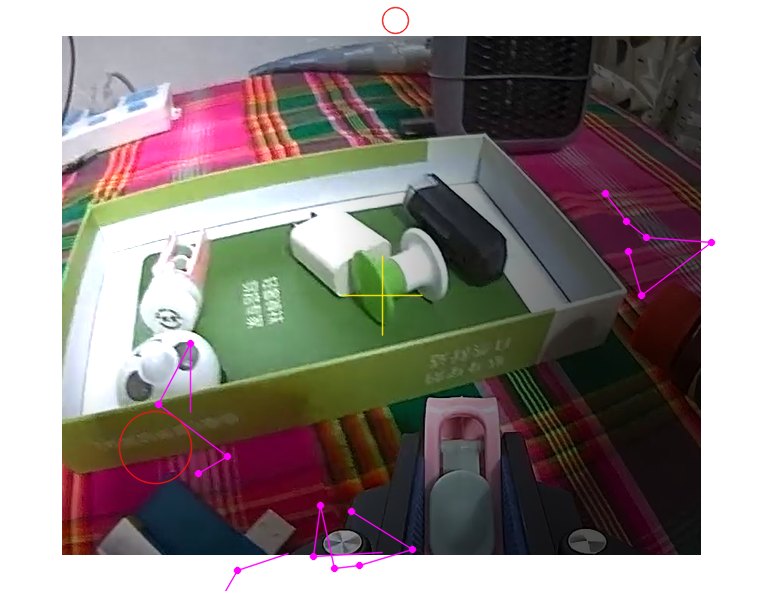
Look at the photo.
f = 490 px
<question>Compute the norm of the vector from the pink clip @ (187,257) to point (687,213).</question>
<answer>32.0 cm.</answer>
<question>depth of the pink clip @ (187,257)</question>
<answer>23.5 cm.</answer>
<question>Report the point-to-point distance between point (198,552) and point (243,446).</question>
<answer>5.0 cm.</answer>
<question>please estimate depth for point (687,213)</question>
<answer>29.1 cm.</answer>
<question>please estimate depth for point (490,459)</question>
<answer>10.5 cm.</answer>
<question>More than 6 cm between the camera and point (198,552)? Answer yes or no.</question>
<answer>Yes.</answer>
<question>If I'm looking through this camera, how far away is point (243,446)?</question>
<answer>17.5 cm.</answer>
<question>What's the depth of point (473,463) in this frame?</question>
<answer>10.5 cm.</answer>
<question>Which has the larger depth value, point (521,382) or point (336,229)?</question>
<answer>Point (336,229).</answer>
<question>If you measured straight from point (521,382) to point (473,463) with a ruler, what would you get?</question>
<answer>9.5 cm.</answer>
